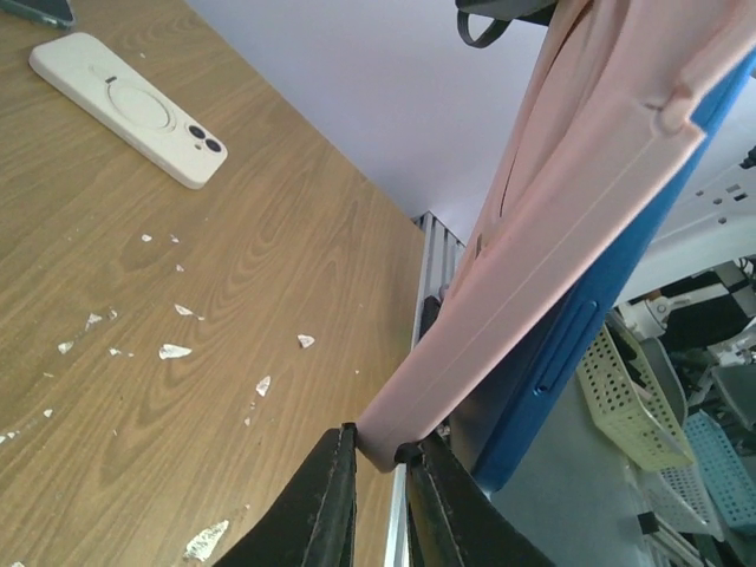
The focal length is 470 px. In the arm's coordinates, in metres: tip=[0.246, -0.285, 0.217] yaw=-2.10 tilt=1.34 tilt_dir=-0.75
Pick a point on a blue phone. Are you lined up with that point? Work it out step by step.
Blue phone: at (553, 357)
Spot straight below the gripper: (380, 454)
Gap right in the image ≈ 0.002 m
Gap up in the image ≈ 0.003 m
Image right, in the arm's axes = (cos(yaw), sin(yaw)) = (cos(-2.10), sin(-2.10)) = (-0.505, -0.863)
Image up, in the arm's axes = (-sin(yaw), cos(yaw)) = (0.863, -0.505)
Move = gap right × image right + gap up × image up = 0.002 × (-0.505, -0.863) + 0.003 × (0.863, -0.505) = (0.002, -0.003) m
Goal = tip + move = (0.246, -0.285) + (0.002, -0.003) = (0.248, -0.288) m
Length of the move = √(0.002² + (-0.003)²) = 0.004 m
Lined up (within 0.02 m)? 0.004 < 0.02, so yes
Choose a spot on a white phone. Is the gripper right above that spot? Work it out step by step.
White phone: at (128, 106)
Spot straight below the gripper: (380, 454)
Gap right in the image ≈ -0.108 m
Gap up in the image ≈ 0.332 m
Image right, in the arm's axes = (cos(yaw), sin(yaw)) = (cos(-2.10), sin(-2.10)) = (-0.505, -0.863)
Image up, in the arm's axes = (-sin(yaw), cos(yaw)) = (0.863, -0.505)
Move = gap right × image right + gap up × image up = -0.108 × (-0.505, -0.863) + 0.332 × (0.863, -0.505) = (0.341, -0.074) m
Goal = tip + move = (0.246, -0.285) + (0.341, -0.074) = (0.587, -0.359) m
Length of the move = √(0.341² + (-0.074)²) = 0.349 m
Lined up (within 0.02 m)? 0.349 ≥ 0.02, so no
